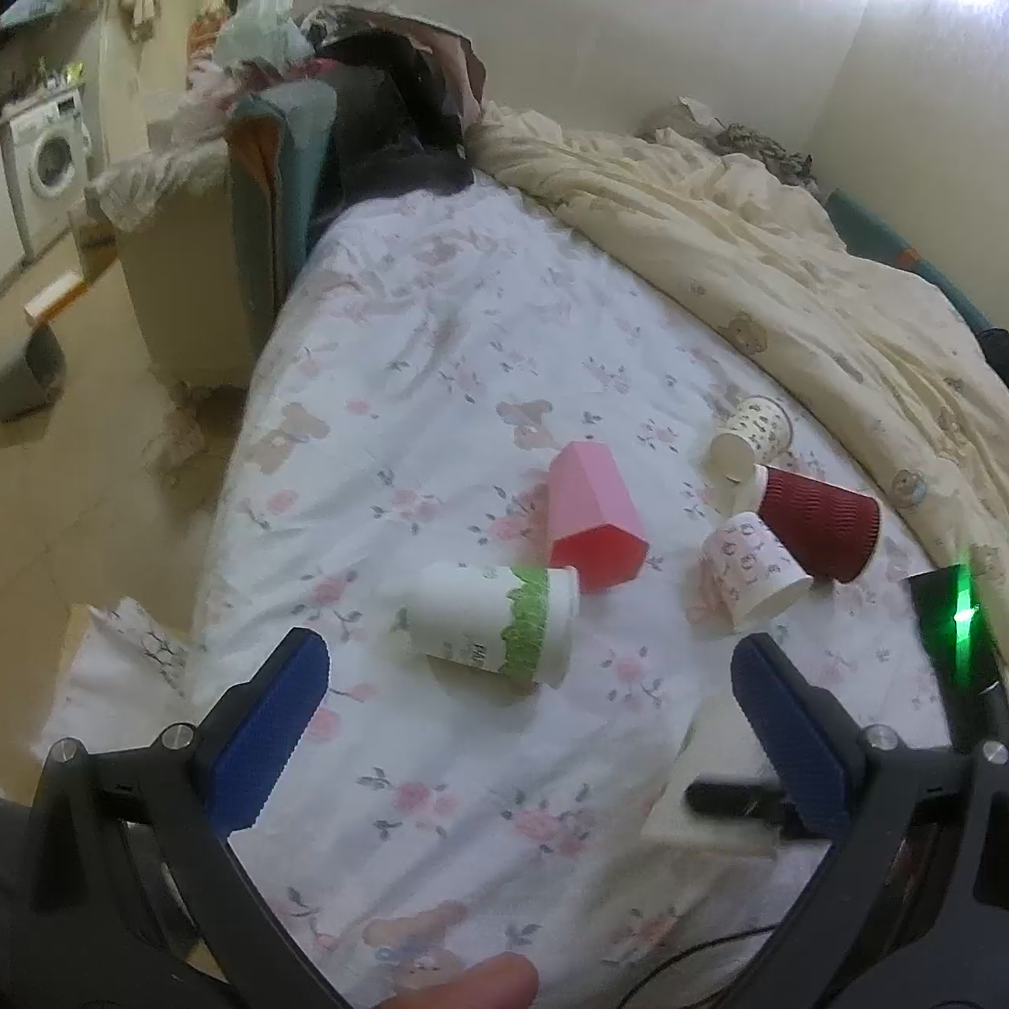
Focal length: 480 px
From the camera's point of view, is the pink cup at pixel 592,516 or the red ribbed cup at pixel 821,521 farther away?
The red ribbed cup.
What's the length of the vector from the small patterned cup at pixel 752,435 to the floral bedsheet at pixel 449,349?
291 mm.
What depth would a depth sensor at the camera report for the floral bedsheet at pixel 449,349?
425 mm.
Next: the cream duvet at pixel 797,254 or the small patterned cup at pixel 752,435, which is closer to the camera?
The small patterned cup.
